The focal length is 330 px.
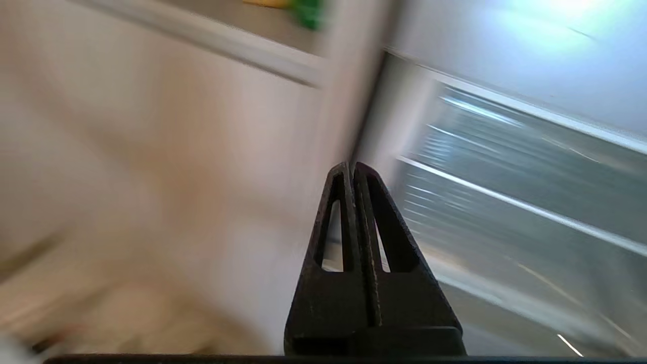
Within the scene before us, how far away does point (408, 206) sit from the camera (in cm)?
58.9

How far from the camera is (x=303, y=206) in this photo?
639 mm

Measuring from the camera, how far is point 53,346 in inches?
40.14

